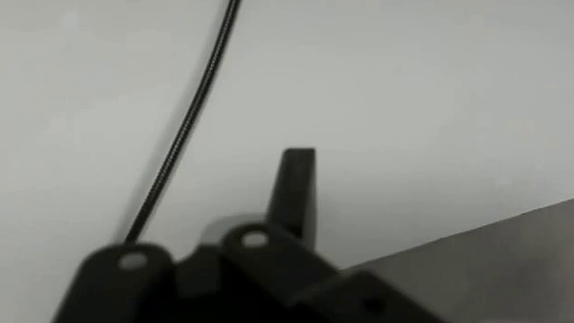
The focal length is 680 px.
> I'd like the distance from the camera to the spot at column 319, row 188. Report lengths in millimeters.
296
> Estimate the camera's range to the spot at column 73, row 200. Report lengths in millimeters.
246
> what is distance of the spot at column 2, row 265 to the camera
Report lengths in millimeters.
240
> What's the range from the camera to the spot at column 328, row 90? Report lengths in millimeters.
287
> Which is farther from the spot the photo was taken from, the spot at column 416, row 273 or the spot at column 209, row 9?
spot at column 416, row 273
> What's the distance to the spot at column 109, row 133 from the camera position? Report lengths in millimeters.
247
